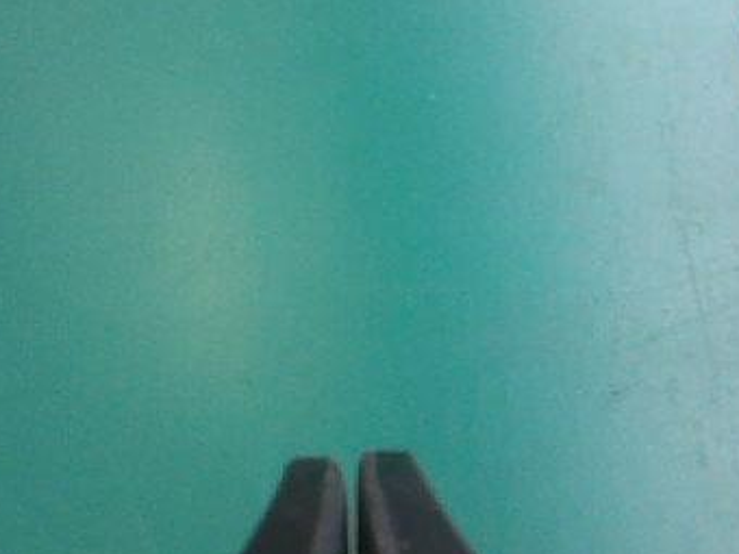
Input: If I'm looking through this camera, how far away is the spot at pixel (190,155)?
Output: 44.3 cm.
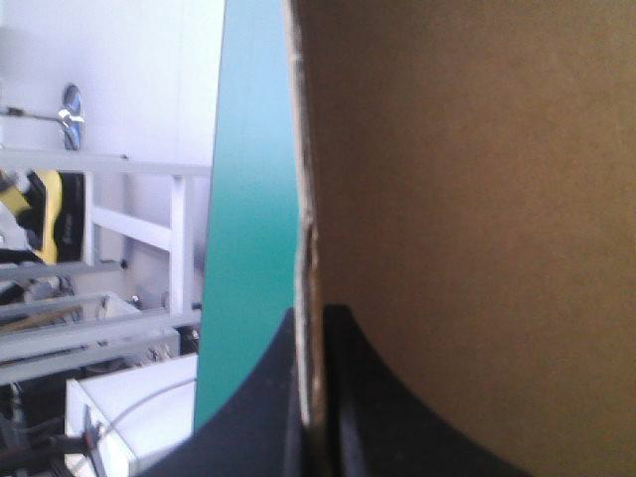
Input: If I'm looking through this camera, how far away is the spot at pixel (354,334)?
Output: 10.0 cm.
